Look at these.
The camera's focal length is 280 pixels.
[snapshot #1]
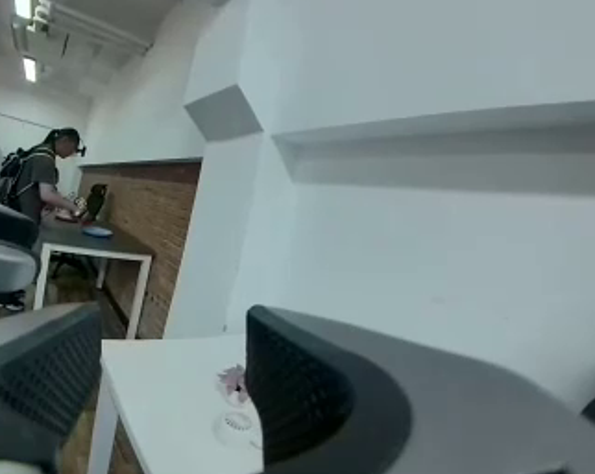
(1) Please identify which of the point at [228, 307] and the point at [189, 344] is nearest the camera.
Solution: The point at [189, 344].
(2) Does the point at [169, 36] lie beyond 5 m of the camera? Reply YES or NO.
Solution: NO.
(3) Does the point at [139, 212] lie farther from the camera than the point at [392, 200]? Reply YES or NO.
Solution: YES.
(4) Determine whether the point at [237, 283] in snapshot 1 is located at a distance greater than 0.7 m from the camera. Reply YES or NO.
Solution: YES.
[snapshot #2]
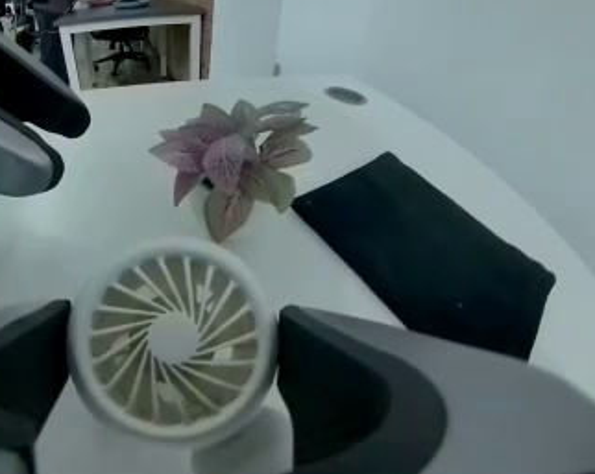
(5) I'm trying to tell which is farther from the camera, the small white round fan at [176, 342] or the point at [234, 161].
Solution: The point at [234, 161].
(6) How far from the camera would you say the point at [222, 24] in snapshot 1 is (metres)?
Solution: 0.983 m.
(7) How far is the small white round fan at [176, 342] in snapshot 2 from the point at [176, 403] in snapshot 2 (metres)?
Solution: 0.021 m.
